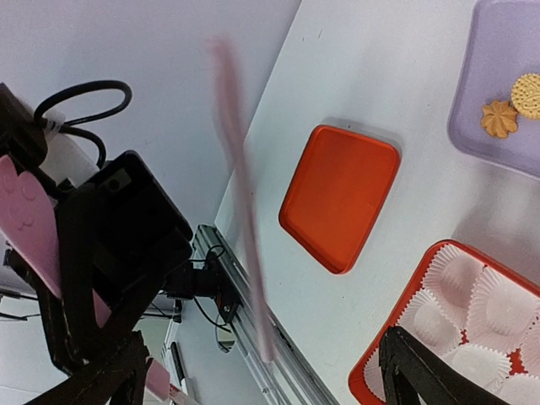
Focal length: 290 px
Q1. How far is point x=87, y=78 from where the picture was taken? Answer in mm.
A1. 520 mm.

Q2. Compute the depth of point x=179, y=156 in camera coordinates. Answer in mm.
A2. 687 mm.

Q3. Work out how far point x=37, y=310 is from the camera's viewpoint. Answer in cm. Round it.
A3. 67 cm.

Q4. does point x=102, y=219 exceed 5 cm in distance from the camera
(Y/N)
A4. Y.

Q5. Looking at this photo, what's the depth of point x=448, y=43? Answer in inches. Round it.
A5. 11 in.

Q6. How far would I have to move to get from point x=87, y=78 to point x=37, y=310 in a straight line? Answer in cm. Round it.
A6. 71 cm.

